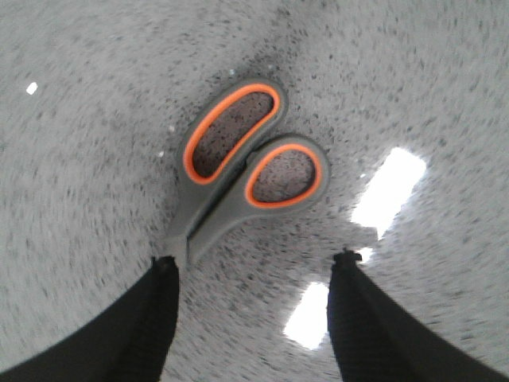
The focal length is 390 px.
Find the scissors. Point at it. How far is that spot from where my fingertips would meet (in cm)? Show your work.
Where the fingertips would meet: pixel (253, 286), depth ≈ 11.6 cm
Scissors: pixel (218, 200), depth ≈ 22.1 cm
Forward = object depth − fingertip depth = 22.1 − 11.6 = 10.5 cm
Right of the fingertips ≈ -2.0 cm
Down from the fingertips ≈ -1.8 cm
Total distance = √(forward² + right² + down²) = √(10.5² + (-2.0)² + (-1.8)²) = 10.8 cm
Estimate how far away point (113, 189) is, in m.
0.23
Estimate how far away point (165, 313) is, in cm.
9.9
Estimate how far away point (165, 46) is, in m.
0.23
